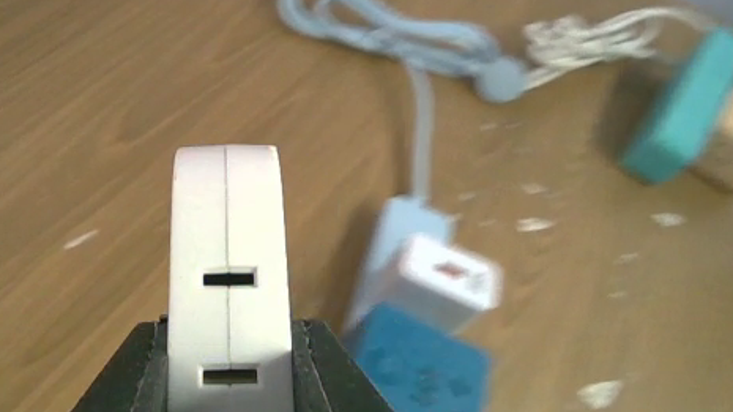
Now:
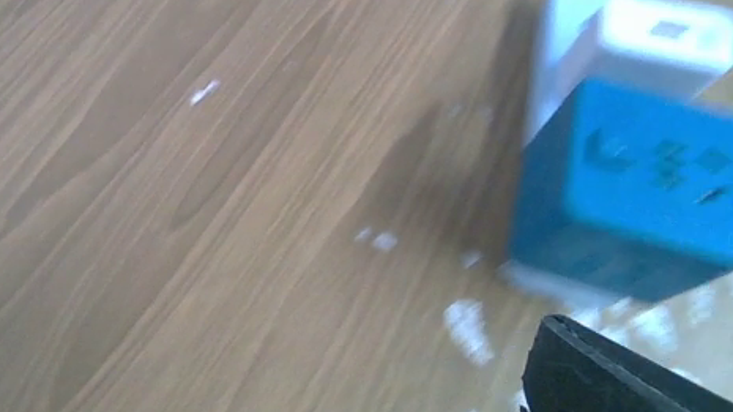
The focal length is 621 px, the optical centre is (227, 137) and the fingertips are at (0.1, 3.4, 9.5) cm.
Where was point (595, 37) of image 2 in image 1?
[397, 266]
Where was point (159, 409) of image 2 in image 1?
out of view
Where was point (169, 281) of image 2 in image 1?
out of view
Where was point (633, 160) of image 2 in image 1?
[402, 376]
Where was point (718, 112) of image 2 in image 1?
[470, 346]
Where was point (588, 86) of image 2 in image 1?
[382, 309]
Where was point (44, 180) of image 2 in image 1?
out of view
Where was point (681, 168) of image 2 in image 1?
[435, 390]
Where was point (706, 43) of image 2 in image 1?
[476, 286]
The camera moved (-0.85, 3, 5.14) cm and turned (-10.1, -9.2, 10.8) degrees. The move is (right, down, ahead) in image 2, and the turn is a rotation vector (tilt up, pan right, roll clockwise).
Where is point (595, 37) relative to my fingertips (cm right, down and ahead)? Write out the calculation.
Same point in image 1: (397, 266)
Lens distortion: small
With the camera's turn undone = (397, 266) rotated by (10.1, 9.2, -10.8) degrees = (518, 114)
Disparity in x = 518 − 595 = -77 px
Pixels from centre = 518 − 227 = 291 px
Depth = (focal length × move right − pixels from centre × move ahead) ÷ disparity = (621 × (-0.85) − 291 × 5.14) ÷ (-77) = (-527.85 − 1495.74) ÷ (-77) = -2023.59 ÷ (-77) = 26.3 cm
Right of the camera ≈ 15.7 cm
Down from the camera ≈ -4.3 cm
From the fingertips = (right, down, depth) − fingertips = (15.7, -4.3, 26.3) − (0.1, 3.4, 9.5) = (15.6, -7.7, 16.8) cm
Would the fingertips close on that exact spot? no
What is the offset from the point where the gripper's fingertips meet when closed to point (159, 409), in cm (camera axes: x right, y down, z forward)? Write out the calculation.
Same point in image 1: out of view, so can't triangulate
Estimated depth ≈ 26.5 cm
Right of the camera = (x − centre x) × depth ÷ focal length = (159 − 227) × 26.5 ÷ 621 = -2.9 cm
Down from the camera = (y − centre y) × depth ÷ focal length = (409 − 137) × 26.5 ÷ 621 = 11.6 cm
From the fingertips = (right, down, depth) − fingertips = (-2.9, 11.6, 26.5) − (0.1, 3.4, 9.5) = (-3.0, 8.2, 17.0) cm
Would the fingertips close on that exact spot? no
